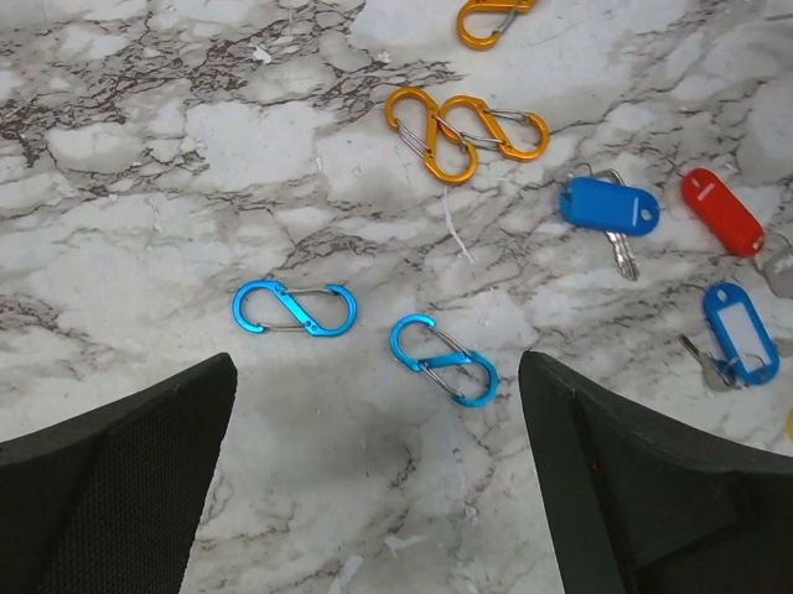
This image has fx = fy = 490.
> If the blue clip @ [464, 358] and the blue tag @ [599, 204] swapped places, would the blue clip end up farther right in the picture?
Yes
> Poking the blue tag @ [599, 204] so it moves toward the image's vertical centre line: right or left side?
Right
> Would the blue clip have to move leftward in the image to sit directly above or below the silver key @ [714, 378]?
No
